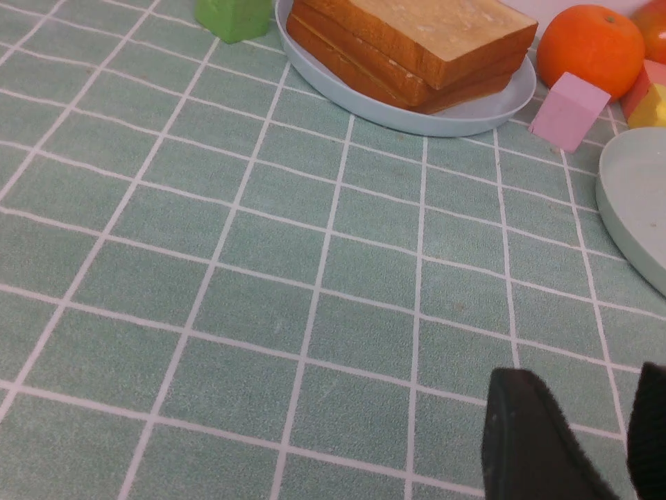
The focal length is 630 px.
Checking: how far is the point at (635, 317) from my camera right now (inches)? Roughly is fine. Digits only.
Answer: 13
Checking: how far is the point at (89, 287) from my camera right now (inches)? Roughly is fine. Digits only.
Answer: 10
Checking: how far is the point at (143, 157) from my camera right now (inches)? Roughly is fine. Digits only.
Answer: 13
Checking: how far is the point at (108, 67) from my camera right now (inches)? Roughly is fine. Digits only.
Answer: 14
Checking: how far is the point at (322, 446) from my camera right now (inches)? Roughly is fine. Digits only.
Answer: 9
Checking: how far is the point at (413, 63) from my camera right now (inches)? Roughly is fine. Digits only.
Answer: 15
